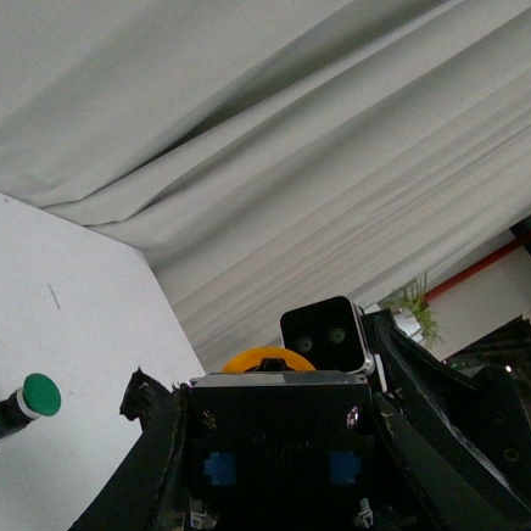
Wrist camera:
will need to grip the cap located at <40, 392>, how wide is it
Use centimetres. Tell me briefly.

3.8 cm, roughly.

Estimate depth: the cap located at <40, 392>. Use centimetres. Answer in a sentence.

It's roughly 39.6 cm from the lens.

